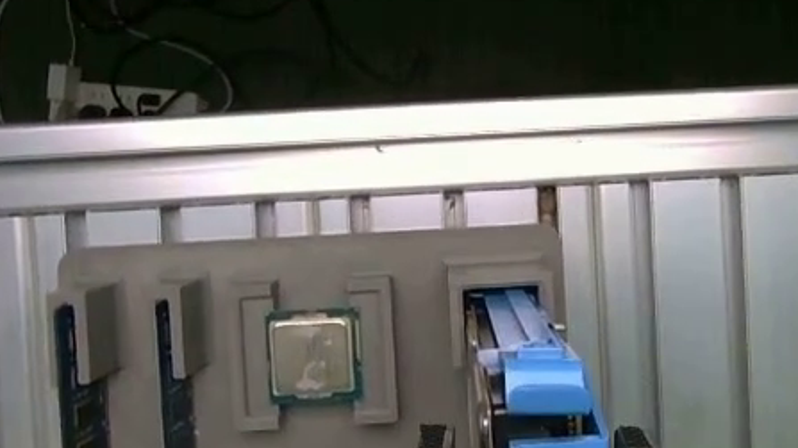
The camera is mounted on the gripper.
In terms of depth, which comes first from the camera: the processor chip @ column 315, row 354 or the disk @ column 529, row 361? The disk.
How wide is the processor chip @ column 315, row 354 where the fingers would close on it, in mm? About 36 millimetres.
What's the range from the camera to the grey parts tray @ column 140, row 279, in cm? About 28.7 centimetres.
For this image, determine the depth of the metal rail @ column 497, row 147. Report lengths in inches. About 11.9 inches.
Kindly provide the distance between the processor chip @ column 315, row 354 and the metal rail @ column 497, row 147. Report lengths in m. About 0.112 metres.
